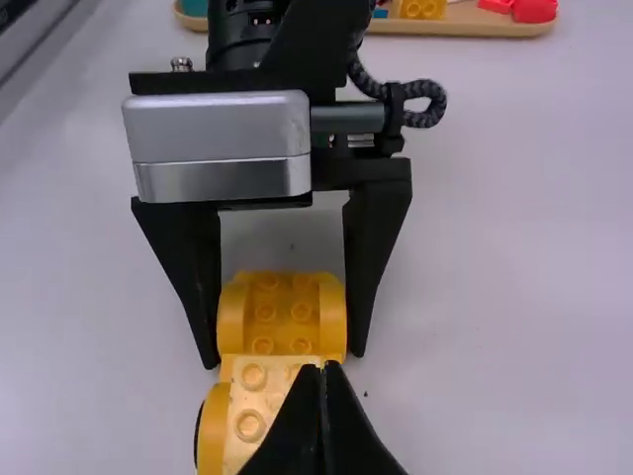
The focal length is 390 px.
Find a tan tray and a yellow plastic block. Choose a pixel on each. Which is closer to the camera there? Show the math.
Tan tray: pixel (465, 20), depth ~ 38.5 cm
Yellow plastic block: pixel (280, 314), depth ~ 17.3 cm
Comparison: 17.3 < 38.5
Closer to the camera: yellow plastic block
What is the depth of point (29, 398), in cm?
17.3
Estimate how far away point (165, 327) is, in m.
0.193
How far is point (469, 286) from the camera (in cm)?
20.9
